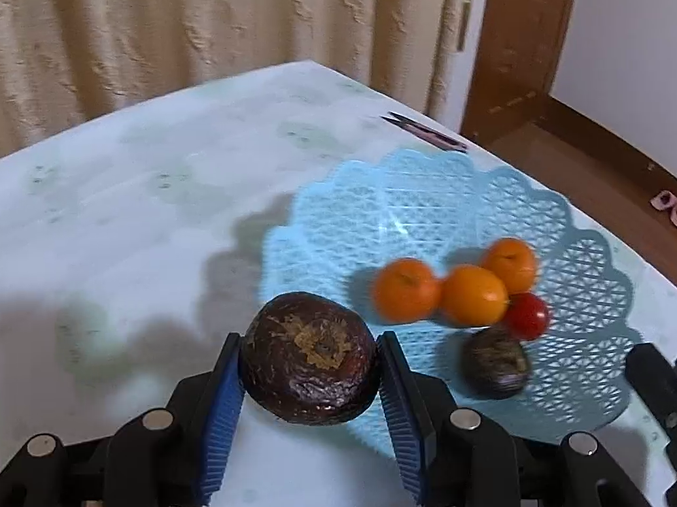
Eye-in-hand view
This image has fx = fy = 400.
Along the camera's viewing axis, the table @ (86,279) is 9.9 inches out.
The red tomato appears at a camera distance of 8.2 inches.
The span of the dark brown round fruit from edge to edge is 1.5 inches.
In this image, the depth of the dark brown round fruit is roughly 4.0 inches.
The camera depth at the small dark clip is 15.6 inches.
